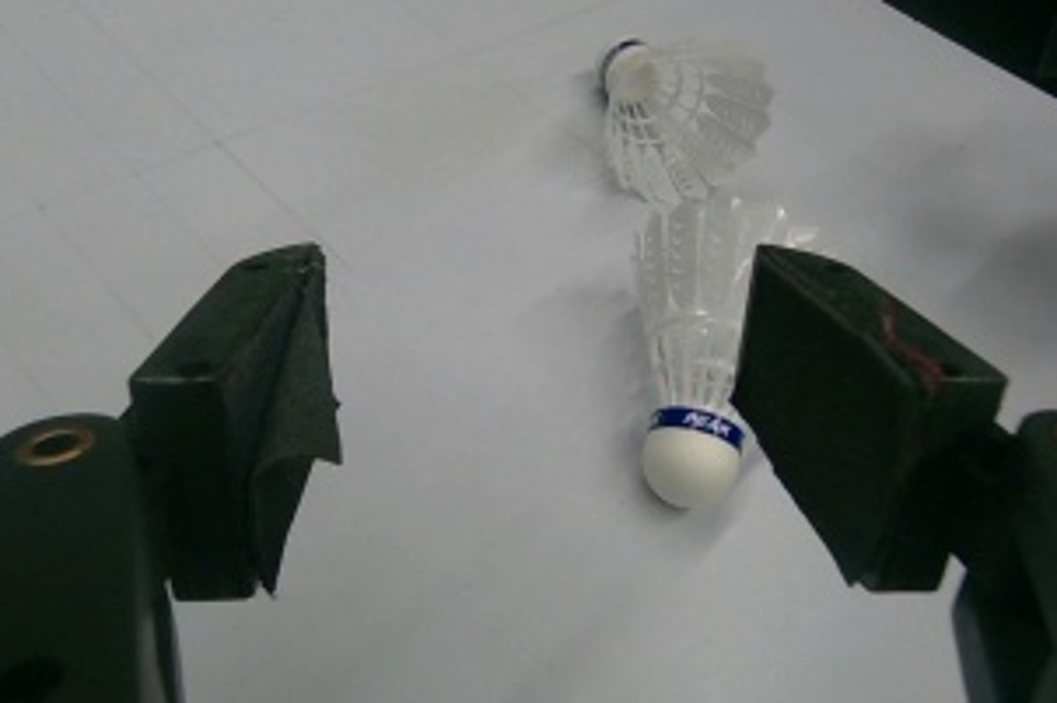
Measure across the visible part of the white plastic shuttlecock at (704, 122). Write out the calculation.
Real size ≈ 6.0 cm
Edges: (607, 122), (768, 122)
Apparent size = 768 − 607 = 161 px
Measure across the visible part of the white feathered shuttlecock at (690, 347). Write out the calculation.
Real size ≈ 8.1 cm
Edges: (648, 482), (737, 199)
Apparent size = √((737 − 648)² + (482 − 199)²) = 297 px
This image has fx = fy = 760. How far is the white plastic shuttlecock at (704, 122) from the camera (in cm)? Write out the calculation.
Distance = focal length × real size / apparent size = 760 × 6.0 / 161 = 28.3 cm
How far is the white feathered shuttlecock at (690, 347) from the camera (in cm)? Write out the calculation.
Distance = focal length × real size / apparent size = 760 × 8.1 / 297 = 20.7 cm
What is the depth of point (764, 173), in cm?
32.1
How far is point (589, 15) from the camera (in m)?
0.371
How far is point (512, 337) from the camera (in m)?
0.237
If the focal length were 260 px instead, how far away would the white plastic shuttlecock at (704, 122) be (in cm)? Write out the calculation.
Distance = focal length × real size / apparent size = 260 × 6.0 / 161 = 9.7 cm
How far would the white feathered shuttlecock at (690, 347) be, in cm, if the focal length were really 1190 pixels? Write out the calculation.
Distance = focal length × real size / apparent size = 1190 × 8.1 / 297 = 32.5 cm
